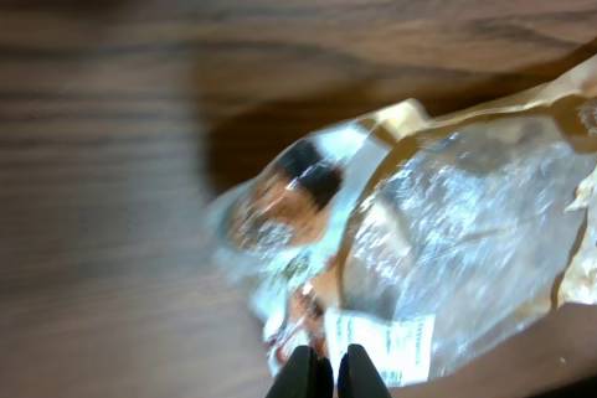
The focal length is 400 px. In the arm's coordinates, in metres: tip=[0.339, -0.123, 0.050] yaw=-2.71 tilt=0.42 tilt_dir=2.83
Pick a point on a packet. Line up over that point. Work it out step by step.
Packet: pixel (488, 212)
Going straight down, the gripper lands at: (282, 273)
Error right in the picture ~ 0.067 m
Error up in the picture ~ 0.008 m
Picture right, in the arm's axes = (cos(yaw), sin(yaw)) = (cos(-2.71), sin(-2.71)) = (-0.908, -0.418)
Picture up, in the arm's axes = (-sin(yaw), cos(yaw)) = (0.418, -0.908)
Move = error right * picture right + error up * picture up = 0.067 * (-0.908, -0.418) + 0.008 * (0.418, -0.908) = (-0.057, -0.035) m
Target = tip + move = (0.339, -0.123) + (-0.057, -0.035) = (0.282, -0.158) m
Distance to move = sqrt((-0.057)**2 + (-0.035)**2) = 0.067 m
Lined up before the move (within 0.02 m)? 0.067 >= 0.02, so no
